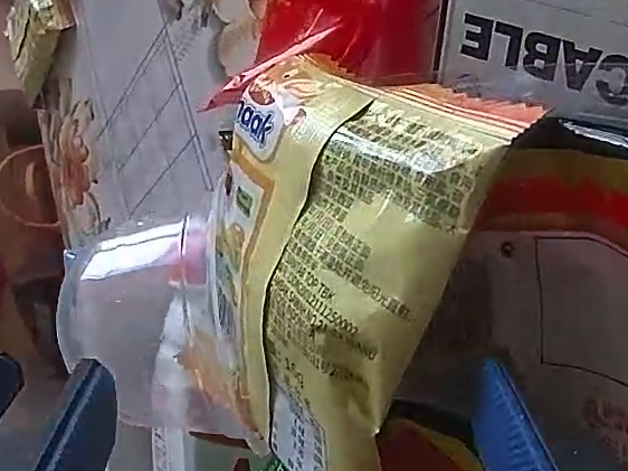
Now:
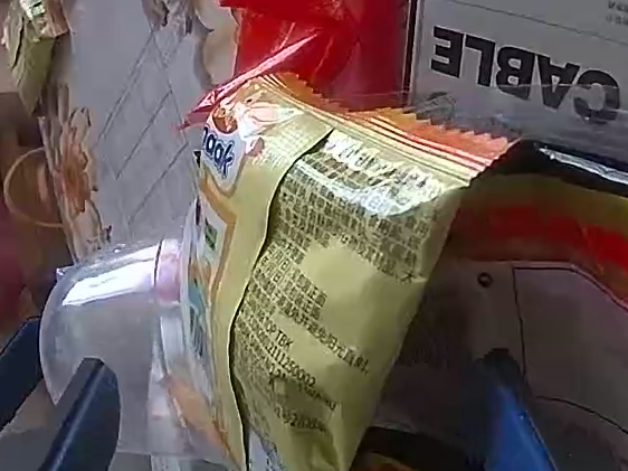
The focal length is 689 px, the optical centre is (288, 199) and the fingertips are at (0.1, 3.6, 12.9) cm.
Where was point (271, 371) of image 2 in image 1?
[312, 323]
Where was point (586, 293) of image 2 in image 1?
[605, 260]
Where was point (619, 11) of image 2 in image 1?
out of view
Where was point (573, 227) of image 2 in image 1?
[596, 195]
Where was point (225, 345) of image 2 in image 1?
[258, 306]
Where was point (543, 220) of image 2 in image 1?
[566, 191]
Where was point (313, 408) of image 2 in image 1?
[352, 359]
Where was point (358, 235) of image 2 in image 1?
[403, 191]
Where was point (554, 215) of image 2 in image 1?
[578, 185]
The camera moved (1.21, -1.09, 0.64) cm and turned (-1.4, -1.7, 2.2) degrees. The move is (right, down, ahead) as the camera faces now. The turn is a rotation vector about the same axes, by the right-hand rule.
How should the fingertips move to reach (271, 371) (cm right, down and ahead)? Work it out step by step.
Same point in image 1: (312, 323)
Lens distortion: small
With the camera's turn undone = (312, 323) rotated by (1.4, 1.7, -2.2) degrees = (337, 304)
Parallax in y = 304 − 371 = -67 px
Pixels from centre = 304 − 199 = 105 px
Depth = (focal length × move down − pixels from centre × move ahead) ÷ parallax = (689 × (-1.09) − 105 × 0.64) ÷ (-67) = (-751.01 − 67.2) ÷ (-67) = -818.21 ÷ (-67) = 12.2 cm
Right of the camera = (x − centre x) × depth ÷ focal length = (271 − 288) × 12.2 ÷ 689 = -0.3 cm
Down from the camera = (y − centre y) × depth ÷ focal length = (371 − 199) × 12.2 ÷ 689 = 3.0 cm
Offset = (right, down, depth) − fingertips = (-0.3, 3.0, 12.2) − (0.1, 3.6, 12.9) = (-0.4, -0.6, -0.7) cm
Between the fingers? yes
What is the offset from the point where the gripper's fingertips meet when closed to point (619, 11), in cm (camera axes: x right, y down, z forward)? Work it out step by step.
Same point in image 1: out of view, so can't triangulate
Depth ≈ 10.9 cm
Right of the camera ≈ 5.9 cm
Down from the camera ≈ -3.3 cm
Offset = (right, down, depth) − fingertips = (5.9, -3.3, 10.9) − (0.1, 3.6, 12.9) = (5.8, -6.9, -2.0) cm
Between the fingers? no
